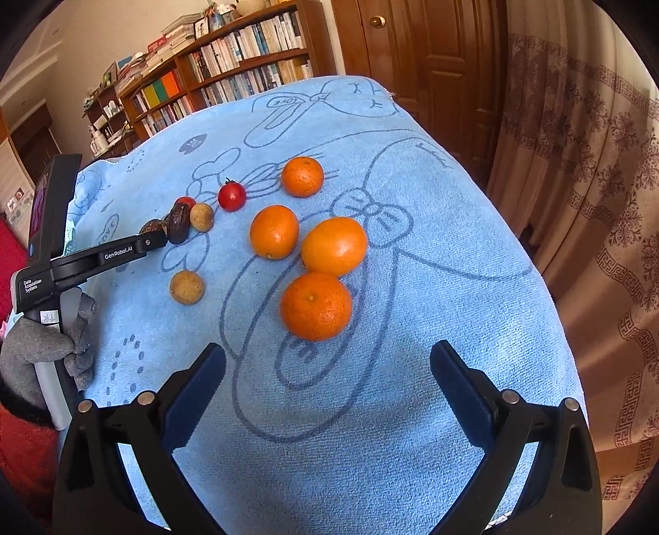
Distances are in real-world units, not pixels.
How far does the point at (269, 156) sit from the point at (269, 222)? 16.2 centimeters
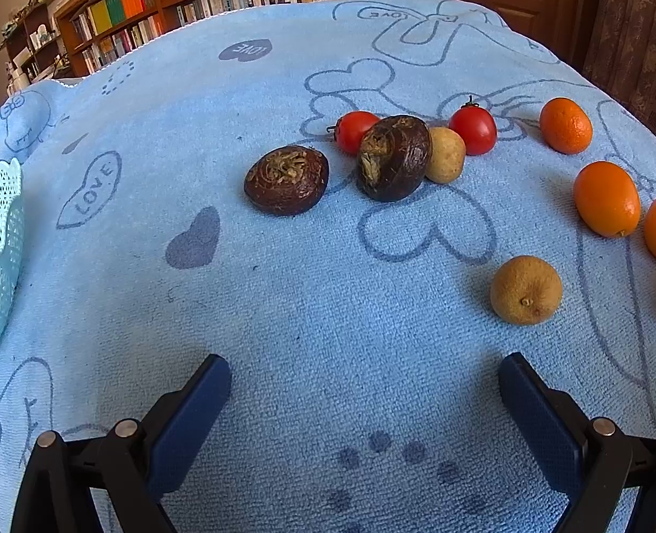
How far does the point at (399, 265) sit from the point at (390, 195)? 3.3 centimeters
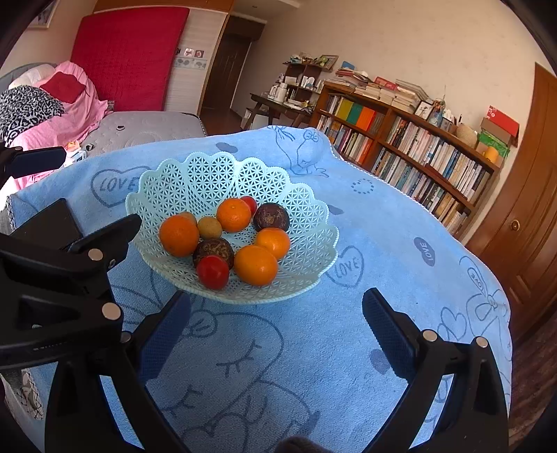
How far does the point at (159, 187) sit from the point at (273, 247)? 14.5 centimeters
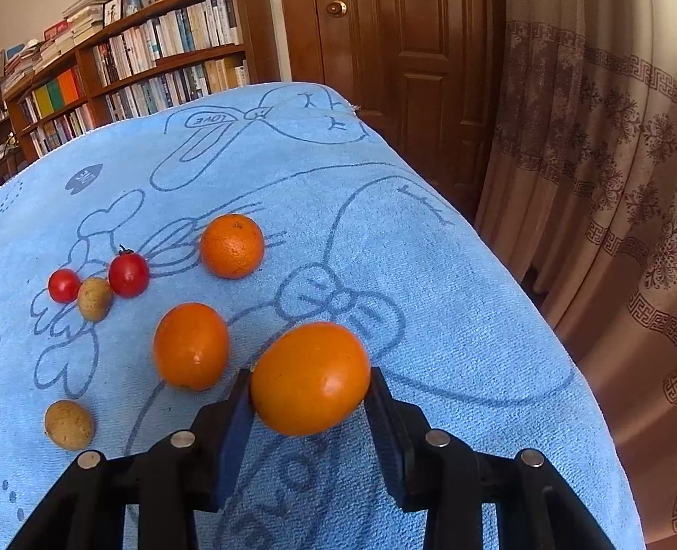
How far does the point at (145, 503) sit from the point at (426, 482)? 6.1 centimeters
